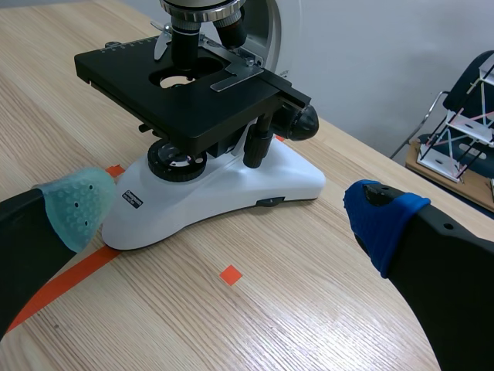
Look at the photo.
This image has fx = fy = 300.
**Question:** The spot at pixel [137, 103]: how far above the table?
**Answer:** approximately 18.1 centimeters

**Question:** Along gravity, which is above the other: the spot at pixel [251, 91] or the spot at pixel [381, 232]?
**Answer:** the spot at pixel [381, 232]

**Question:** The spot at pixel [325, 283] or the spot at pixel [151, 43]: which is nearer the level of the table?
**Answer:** the spot at pixel [325, 283]

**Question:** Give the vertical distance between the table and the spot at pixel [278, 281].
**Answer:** approximately 0.0 centimeters

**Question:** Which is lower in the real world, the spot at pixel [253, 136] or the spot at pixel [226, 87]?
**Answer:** the spot at pixel [253, 136]

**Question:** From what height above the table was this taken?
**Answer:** approximately 31.3 centimeters

